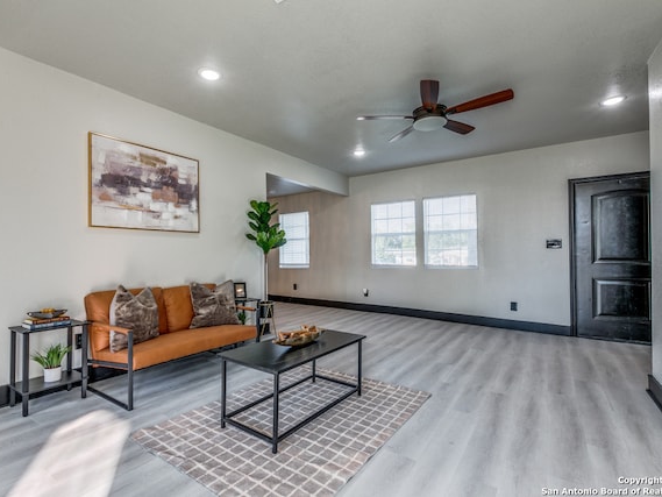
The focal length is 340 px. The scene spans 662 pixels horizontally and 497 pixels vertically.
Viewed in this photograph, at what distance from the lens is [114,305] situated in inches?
112

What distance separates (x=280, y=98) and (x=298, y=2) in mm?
1361

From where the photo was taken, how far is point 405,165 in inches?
245

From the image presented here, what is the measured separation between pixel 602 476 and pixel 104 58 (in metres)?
4.42

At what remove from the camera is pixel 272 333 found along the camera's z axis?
5037 millimetres

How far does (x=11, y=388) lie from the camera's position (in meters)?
2.51

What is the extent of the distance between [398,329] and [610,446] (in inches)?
126

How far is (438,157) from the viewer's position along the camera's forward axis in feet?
18.7

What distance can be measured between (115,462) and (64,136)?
8.83 ft

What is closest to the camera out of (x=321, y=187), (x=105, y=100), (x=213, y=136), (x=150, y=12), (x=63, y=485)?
(x=63, y=485)

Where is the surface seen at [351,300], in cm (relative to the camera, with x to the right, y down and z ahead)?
(43, 110, 710)

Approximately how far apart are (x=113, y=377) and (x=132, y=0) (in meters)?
3.10

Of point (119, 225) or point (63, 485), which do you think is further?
point (119, 225)

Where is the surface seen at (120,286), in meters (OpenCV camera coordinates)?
(-1.91, 0.35, 2.99)

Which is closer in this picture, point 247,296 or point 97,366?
point 97,366

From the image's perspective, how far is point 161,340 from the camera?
9.74 feet

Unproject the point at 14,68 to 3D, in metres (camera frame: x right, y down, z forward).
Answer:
(-2.56, -1.46, 2.64)

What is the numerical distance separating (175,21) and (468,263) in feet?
17.2

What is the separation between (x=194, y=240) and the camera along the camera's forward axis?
13.3ft

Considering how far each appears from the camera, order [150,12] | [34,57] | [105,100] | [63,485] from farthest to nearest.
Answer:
1. [105,100]
2. [34,57]
3. [150,12]
4. [63,485]

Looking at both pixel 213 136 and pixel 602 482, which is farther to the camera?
pixel 213 136

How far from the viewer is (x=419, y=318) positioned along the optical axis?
619 centimetres

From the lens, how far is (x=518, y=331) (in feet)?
17.5
